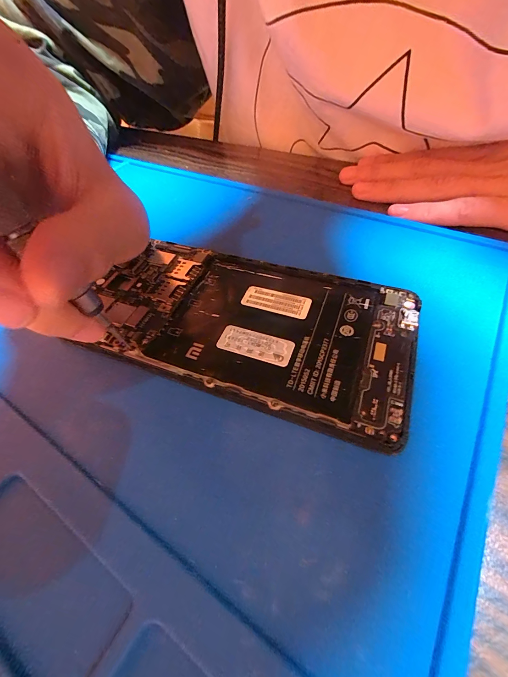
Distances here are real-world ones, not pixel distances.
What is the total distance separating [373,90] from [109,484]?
0.226m

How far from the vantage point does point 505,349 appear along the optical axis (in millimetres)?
109

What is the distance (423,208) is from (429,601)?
0.565 feet

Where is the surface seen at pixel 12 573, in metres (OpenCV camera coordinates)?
(-0.067, 0.065, 0.080)

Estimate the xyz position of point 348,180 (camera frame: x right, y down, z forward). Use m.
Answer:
(0.064, -0.107, 0.197)

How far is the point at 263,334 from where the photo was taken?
120 mm

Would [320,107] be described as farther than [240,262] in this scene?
Yes

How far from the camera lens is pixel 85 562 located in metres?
0.080

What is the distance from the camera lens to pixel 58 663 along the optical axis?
0.068 metres

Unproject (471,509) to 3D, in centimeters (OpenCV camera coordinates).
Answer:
(5.9, 4.7, 7.9)

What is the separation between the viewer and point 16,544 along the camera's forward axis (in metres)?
0.084

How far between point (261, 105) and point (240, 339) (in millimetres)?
220

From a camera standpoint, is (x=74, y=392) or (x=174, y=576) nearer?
(x=174, y=576)

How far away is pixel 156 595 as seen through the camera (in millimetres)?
75

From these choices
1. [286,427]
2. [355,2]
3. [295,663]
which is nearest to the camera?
[295,663]

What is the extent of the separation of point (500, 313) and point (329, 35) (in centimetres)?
17.0

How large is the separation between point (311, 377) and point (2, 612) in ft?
0.352

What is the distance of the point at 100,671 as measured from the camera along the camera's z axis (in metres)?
0.067

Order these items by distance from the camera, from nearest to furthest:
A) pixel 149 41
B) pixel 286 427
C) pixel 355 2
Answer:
pixel 286 427
pixel 355 2
pixel 149 41

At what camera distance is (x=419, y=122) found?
0.157 m

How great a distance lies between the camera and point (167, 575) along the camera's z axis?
7.7 cm

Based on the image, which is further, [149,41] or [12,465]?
[149,41]
